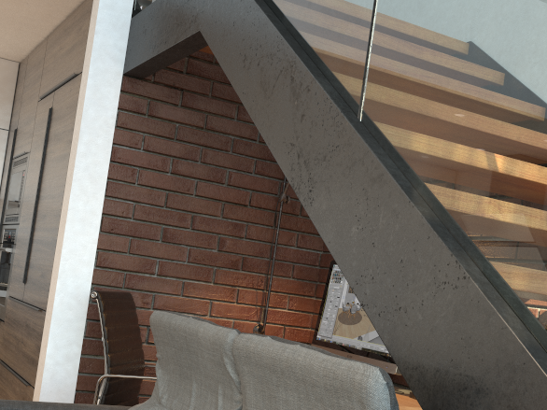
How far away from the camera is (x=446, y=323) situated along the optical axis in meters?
1.57

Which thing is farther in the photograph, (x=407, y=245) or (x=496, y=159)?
(x=407, y=245)

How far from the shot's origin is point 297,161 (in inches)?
87.9

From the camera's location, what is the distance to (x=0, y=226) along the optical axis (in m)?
5.41

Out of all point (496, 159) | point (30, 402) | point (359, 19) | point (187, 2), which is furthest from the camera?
point (187, 2)

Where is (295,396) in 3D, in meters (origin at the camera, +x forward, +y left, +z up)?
(1.77, -0.05, -0.41)

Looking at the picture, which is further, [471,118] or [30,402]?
[30,402]

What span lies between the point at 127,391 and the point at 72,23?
6.43ft

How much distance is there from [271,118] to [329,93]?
1.03 feet

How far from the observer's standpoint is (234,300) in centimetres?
420

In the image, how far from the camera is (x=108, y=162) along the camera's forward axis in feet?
12.9

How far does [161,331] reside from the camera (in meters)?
2.51

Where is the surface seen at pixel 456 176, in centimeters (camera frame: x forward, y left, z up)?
(169, -37, 6)

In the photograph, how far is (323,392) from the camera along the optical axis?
1.65 m

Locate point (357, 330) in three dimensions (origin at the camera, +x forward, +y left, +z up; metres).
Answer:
(3.67, -0.38, -0.56)

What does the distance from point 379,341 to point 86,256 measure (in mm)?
1413

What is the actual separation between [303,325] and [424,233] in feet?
9.05

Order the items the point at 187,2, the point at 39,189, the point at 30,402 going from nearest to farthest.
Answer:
the point at 30,402 < the point at 187,2 < the point at 39,189

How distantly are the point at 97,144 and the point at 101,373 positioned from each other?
1.07 m

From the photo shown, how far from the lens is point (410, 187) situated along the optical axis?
1.81 metres

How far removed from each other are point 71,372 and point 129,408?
50.3 inches

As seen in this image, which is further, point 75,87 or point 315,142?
point 75,87

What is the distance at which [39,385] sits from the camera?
3.78 meters
